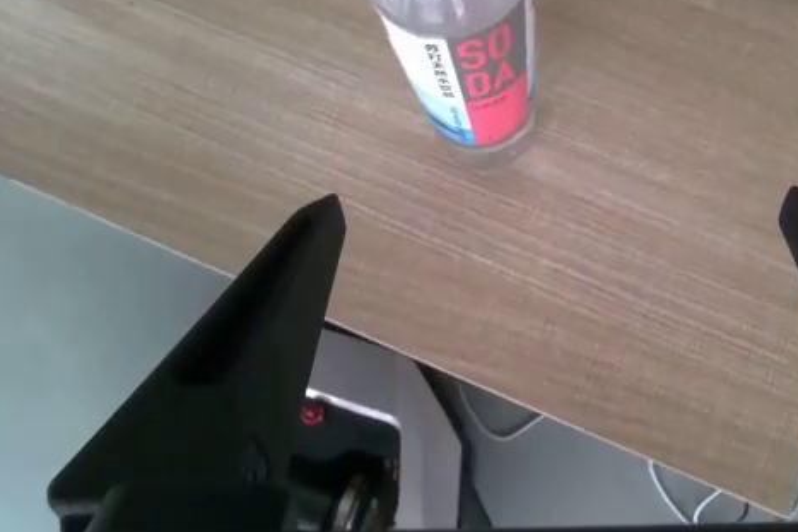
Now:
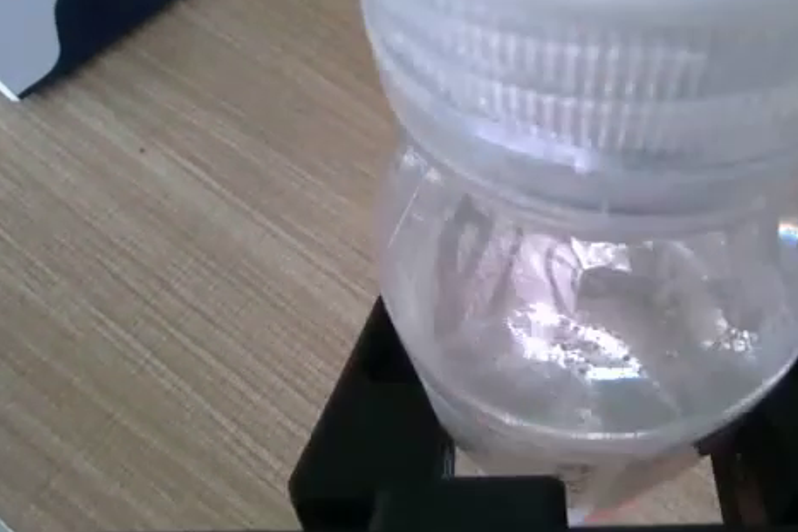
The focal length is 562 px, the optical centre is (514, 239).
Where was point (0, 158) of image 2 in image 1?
[35, 28]
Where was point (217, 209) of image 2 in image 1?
[197, 33]
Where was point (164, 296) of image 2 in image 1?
[182, 94]
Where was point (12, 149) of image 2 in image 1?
[41, 21]
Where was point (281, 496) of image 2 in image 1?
[289, 189]
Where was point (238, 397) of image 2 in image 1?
[247, 142]
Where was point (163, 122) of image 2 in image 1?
out of view
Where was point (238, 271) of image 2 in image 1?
[224, 69]
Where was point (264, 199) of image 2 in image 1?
[226, 19]
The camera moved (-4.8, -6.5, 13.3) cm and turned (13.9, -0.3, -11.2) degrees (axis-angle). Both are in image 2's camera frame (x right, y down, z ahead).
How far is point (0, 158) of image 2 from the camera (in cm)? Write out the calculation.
In image 1: (35, 28)
Lens distortion: small
With the camera's turn undone = (35, 28) rotated by (-13.9, 0.3, 11.2) degrees = (109, 93)
Disparity in x = 109 − 0 = 109 px
Pixels from centre = 109 − 514 = -405 px
Depth = (focal length × move right − pixels from centre × move ahead) / disparity = (562 × (-4.8) − (-405) × 13.3) / 109 = (-2697.6 − (-5386.5)) / 109 = 2688.9 / 109 = 24.7 cm
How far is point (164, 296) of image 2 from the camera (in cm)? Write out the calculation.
In image 1: (182, 94)
Lens distortion: small
With the camera's turn undone = (182, 94) rotated by (-13.9, 0.3, 11.2) degrees = (220, 175)
Disparity in y = 175 − 296 = -121 px
Pixels from centre = 175 − 239 = -64 px
Depth = (focal length × move down − pixels from centre × move ahead) / disparity = (562 × (-6.5) − (-64) × 13.3) / (-121) = (-3653 − (-851.2)) / (-121) = -2801.8 / (-121) = 23.2 cm
